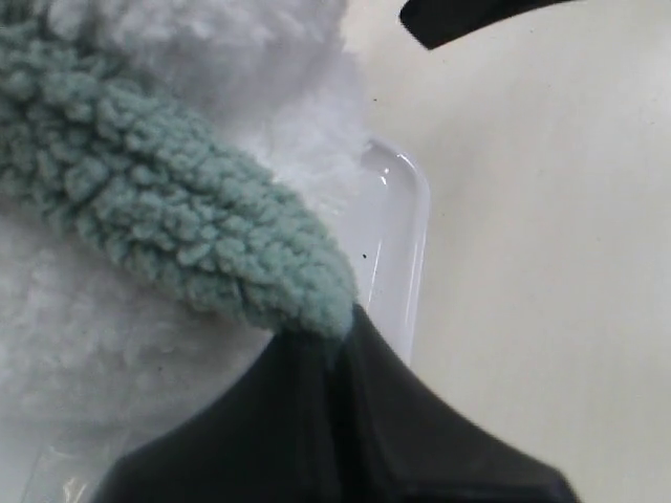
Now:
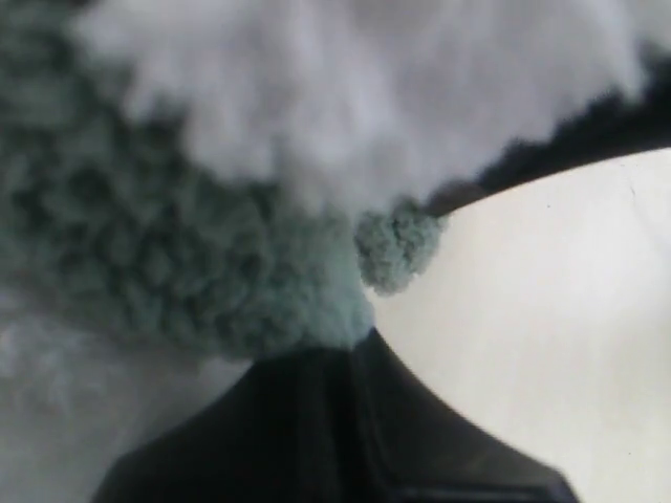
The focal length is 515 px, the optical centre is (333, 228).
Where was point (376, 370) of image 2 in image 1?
on the gripper
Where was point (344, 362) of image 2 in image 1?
on the gripper
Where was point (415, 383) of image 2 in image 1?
on the gripper
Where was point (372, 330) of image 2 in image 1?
on the gripper
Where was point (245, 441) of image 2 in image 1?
on the gripper
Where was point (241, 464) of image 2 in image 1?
on the gripper
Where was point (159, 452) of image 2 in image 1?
on the gripper
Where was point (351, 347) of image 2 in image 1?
on the gripper
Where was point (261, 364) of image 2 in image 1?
on the gripper
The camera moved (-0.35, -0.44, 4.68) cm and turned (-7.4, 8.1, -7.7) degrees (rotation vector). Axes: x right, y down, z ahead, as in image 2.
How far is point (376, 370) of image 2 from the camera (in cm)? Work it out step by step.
In image 1: it moves with the camera, so can't triangulate
Depth: about 8.6 cm
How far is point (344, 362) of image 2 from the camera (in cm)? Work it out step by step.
In image 1: it moves with the camera, so can't triangulate
Depth: about 9.1 cm
